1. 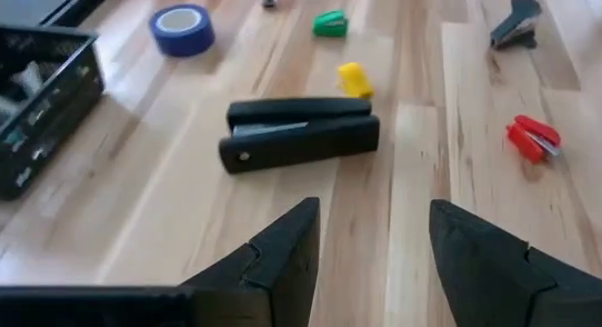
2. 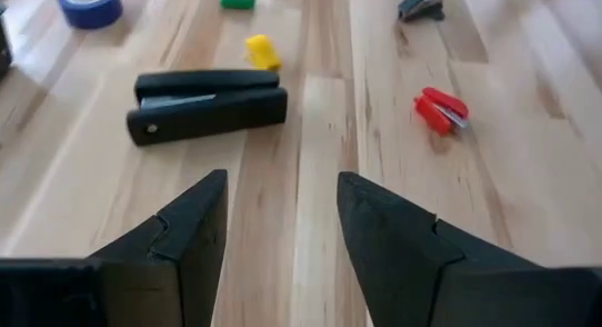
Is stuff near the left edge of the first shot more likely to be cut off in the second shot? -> yes
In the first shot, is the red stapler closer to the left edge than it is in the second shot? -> no
